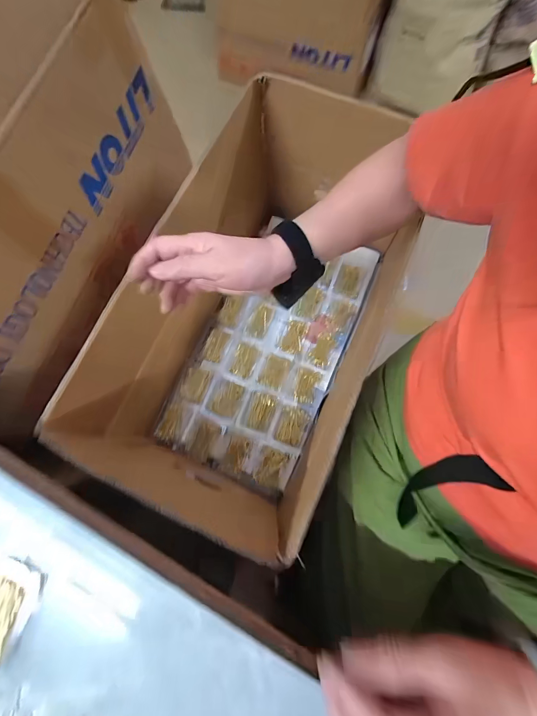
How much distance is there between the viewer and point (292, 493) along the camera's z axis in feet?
1.917

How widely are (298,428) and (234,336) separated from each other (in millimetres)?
237

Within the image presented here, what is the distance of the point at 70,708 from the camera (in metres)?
0.261

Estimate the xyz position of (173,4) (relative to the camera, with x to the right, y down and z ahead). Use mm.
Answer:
(-531, -1989, 1800)

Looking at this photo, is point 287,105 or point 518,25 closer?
point 287,105

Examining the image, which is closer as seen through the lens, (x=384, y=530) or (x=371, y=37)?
(x=384, y=530)

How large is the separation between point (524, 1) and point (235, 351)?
59.35 inches

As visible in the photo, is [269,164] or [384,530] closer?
[384,530]

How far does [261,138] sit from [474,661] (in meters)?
0.671

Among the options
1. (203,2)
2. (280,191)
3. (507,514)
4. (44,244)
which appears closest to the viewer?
(507,514)

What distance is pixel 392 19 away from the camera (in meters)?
1.031

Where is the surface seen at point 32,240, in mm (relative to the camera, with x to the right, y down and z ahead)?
(-298, -150, 417)

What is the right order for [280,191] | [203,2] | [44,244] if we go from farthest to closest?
[203,2] → [280,191] → [44,244]

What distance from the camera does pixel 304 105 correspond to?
468 millimetres

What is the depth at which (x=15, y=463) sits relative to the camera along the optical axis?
0.325m

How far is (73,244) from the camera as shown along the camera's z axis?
463 mm

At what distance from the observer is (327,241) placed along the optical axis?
1.128 feet

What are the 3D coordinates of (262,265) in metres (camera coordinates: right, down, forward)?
(-0.006, -0.089, 0.312)

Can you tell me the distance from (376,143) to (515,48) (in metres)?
1.216

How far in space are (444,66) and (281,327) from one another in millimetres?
1245

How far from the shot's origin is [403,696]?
0.196 m

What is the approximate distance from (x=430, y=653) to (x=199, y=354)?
584 millimetres

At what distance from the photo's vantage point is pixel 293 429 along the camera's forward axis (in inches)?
25.65
